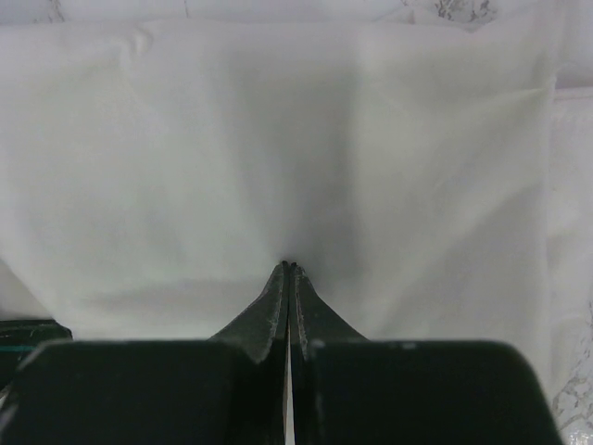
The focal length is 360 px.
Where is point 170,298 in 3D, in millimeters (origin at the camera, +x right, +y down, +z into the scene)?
(-54, 33, 158)

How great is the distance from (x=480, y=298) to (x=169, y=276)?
0.426 feet

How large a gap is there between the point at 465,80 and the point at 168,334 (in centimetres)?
16.1

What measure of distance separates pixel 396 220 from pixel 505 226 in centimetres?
4.2

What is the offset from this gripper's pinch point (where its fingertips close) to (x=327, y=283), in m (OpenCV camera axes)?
(0.016, 0.004, 0.002)

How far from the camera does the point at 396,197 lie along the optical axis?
142 mm

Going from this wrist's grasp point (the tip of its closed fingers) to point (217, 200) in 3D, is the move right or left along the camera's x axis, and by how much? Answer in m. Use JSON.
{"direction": "left", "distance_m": 0.030}

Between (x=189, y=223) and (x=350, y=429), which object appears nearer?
(x=350, y=429)

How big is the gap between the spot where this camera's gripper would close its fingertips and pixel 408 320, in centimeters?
5.3

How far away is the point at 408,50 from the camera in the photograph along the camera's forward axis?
0.429 ft

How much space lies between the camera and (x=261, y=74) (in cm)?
13.6

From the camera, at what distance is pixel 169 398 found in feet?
0.101

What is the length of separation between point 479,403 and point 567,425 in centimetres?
17.8

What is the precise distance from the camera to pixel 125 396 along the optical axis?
31mm

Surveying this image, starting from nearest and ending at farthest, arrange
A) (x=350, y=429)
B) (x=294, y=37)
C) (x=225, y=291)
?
1. (x=350, y=429)
2. (x=294, y=37)
3. (x=225, y=291)

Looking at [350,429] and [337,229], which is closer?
[350,429]

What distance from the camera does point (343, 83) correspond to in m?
0.135

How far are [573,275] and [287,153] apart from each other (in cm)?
12.4

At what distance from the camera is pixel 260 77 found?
136 mm

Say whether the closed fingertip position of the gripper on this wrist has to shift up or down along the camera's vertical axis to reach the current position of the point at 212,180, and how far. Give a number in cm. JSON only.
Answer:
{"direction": "up", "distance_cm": 3.8}

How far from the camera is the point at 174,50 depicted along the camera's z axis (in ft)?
0.444

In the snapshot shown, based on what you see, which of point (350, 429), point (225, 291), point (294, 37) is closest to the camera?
point (350, 429)

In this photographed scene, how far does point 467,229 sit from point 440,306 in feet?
0.109

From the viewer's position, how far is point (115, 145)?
0.147m

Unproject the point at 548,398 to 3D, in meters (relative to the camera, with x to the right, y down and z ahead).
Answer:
(0.109, 0.075, 0.154)

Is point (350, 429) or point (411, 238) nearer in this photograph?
point (350, 429)

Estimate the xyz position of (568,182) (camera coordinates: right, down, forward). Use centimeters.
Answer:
(10.5, -1.6, 13.8)
